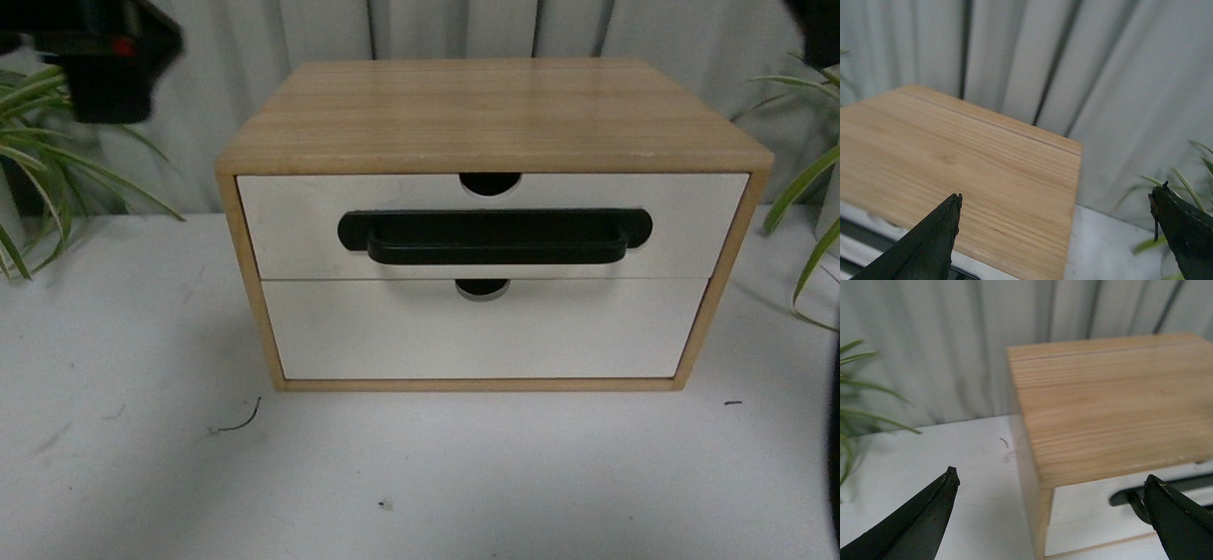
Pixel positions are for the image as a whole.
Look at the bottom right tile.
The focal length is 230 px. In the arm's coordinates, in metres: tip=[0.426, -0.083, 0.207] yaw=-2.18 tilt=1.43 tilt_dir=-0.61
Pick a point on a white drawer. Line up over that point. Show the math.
White drawer: at (1090, 513)
Where the gripper would land: (1040, 551)
Gap right in the picture ≈ 0.059 m
Gap up in the picture ≈ 0.069 m
Picture right, in the arm's axes = (cos(yaw), sin(yaw)) = (cos(-2.18), sin(-2.18)) = (-0.572, -0.820)
Picture up, in the arm's axes = (-sin(yaw), cos(yaw)) = (0.820, -0.572)
Move = gap right × picture right + gap up × picture up = 0.059 × (-0.572, -0.820) + 0.069 × (0.820, -0.572) = (0.023, -0.088) m
Goal = tip + move = (0.426, -0.083) + (0.023, -0.088) = (0.449, -0.171) m
Length of the move = √(0.023² + (-0.088)²) = 0.091 m
Lined up already (within 0.02 m)? 0.091 ≥ 0.02, so no
